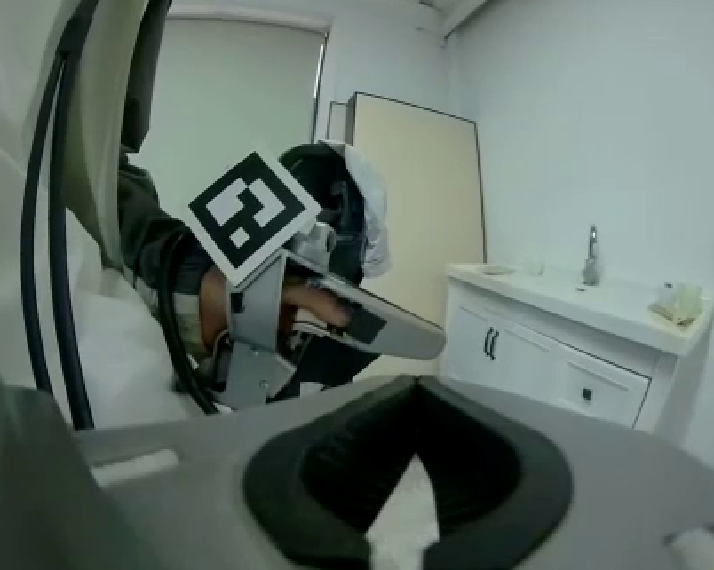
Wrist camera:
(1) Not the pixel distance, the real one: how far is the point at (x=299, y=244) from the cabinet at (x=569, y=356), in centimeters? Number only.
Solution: 83.7
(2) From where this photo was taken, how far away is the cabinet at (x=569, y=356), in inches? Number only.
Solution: 25.0
